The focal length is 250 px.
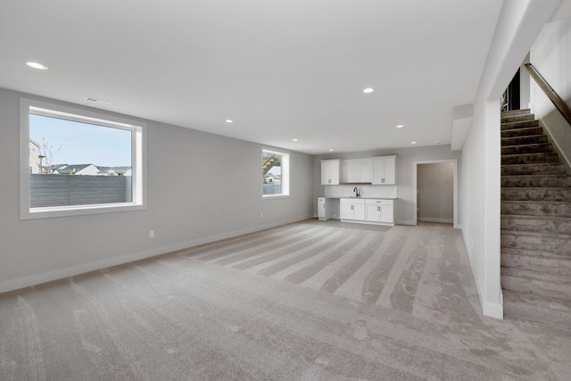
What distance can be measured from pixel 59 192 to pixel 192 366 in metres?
3.30

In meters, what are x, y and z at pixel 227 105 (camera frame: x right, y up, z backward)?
(-0.83, 1.23, -3.59)

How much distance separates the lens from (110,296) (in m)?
2.77

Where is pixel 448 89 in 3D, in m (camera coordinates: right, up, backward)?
(1.98, 1.23, -3.02)

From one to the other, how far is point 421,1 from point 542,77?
3.52 metres

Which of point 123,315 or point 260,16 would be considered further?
point 123,315

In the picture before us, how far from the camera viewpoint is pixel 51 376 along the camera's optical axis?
1630mm

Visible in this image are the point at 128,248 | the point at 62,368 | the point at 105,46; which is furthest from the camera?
the point at 128,248

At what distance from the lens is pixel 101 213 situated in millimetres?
3746

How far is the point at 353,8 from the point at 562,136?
11.4ft

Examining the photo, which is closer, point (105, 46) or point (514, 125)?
point (105, 46)

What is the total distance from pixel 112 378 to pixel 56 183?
3.08 metres

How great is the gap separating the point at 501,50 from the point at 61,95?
180 inches

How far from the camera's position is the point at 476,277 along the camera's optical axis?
9.68ft

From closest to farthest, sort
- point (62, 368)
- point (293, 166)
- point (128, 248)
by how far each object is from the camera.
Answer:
point (62, 368) < point (128, 248) < point (293, 166)

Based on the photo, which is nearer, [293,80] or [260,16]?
[260,16]

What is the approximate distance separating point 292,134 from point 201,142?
1968 millimetres

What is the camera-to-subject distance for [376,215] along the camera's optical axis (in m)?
7.64

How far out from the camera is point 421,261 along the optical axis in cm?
396

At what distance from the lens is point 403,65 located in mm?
2410

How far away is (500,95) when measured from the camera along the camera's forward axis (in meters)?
2.14

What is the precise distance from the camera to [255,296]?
276 centimetres

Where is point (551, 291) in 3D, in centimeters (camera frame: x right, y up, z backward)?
(252, -95, -235)
